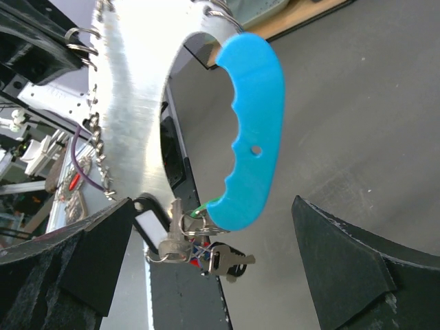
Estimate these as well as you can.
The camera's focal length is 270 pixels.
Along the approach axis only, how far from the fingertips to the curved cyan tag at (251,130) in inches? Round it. 1 inch
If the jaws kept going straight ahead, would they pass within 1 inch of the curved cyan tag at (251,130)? No
